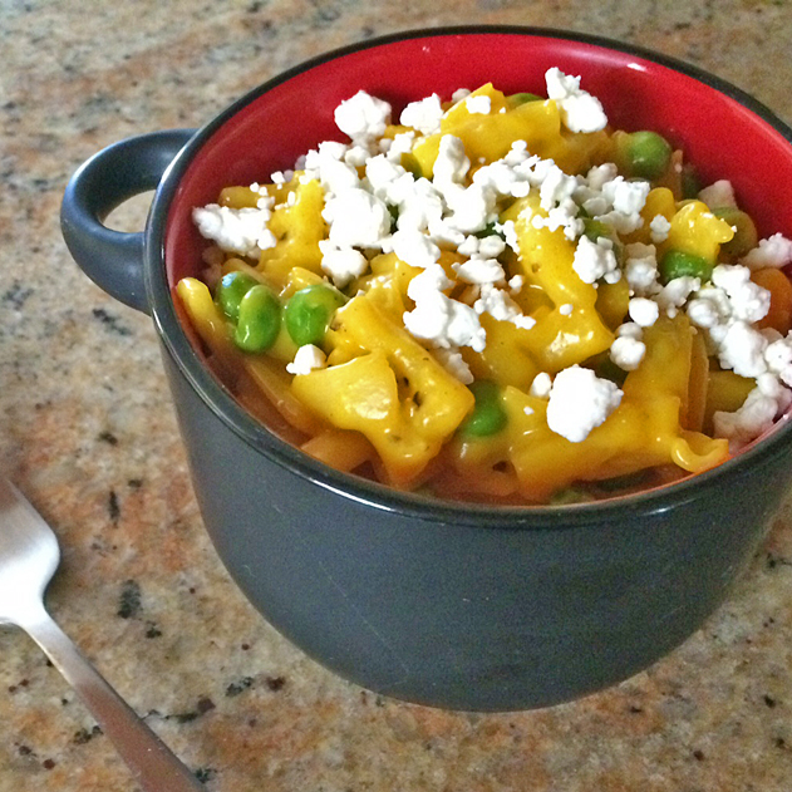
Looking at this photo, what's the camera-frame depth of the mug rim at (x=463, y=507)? 25.6 centimeters
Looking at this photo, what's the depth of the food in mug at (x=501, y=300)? 29.1 centimeters
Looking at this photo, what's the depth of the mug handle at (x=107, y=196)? 32.7 centimeters
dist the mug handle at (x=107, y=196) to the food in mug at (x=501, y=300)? 8.2 centimeters
